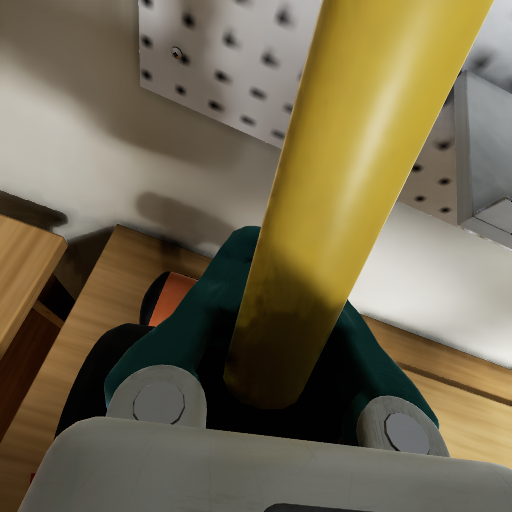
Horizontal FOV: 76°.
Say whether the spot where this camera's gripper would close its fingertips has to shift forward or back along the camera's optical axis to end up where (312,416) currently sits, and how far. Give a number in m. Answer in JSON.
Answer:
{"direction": "back", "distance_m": 0.033}

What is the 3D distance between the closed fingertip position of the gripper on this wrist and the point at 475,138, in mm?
115

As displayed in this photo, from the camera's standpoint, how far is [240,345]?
8.0 centimetres

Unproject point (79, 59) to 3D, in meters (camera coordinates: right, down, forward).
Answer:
(-0.140, -0.156, 0.261)

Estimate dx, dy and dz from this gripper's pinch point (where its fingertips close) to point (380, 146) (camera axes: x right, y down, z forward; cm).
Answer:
(1.4, -1.6, -7.2)

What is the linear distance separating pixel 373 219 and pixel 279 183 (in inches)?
0.71

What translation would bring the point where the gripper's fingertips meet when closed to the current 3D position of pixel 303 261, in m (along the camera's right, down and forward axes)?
(0.004, 0.002, -0.060)

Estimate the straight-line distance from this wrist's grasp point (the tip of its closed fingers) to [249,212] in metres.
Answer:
0.273

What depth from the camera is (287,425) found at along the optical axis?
87 mm

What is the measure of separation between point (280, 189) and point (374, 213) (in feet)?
0.056

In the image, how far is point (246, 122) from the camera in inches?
9.65

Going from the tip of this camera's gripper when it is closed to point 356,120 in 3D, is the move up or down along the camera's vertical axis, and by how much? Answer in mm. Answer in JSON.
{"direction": "up", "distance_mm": 19}

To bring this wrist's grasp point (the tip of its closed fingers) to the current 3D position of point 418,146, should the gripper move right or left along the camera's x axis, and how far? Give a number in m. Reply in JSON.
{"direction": "right", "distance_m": 0.021}

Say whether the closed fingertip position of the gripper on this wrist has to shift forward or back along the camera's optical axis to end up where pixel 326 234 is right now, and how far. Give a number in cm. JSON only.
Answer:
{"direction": "back", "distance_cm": 6.4}

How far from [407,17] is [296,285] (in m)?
0.045

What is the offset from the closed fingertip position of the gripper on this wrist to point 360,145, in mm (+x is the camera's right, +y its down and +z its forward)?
(11, -16, -72)

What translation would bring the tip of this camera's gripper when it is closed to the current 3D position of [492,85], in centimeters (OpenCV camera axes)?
(12.2, -9.1, 5.4)

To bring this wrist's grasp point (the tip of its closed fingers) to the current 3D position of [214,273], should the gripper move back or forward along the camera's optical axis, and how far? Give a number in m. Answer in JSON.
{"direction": "back", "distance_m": 0.026}

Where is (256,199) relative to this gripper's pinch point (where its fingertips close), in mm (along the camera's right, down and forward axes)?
(-5, -62, 241)

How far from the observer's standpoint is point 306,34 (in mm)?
181
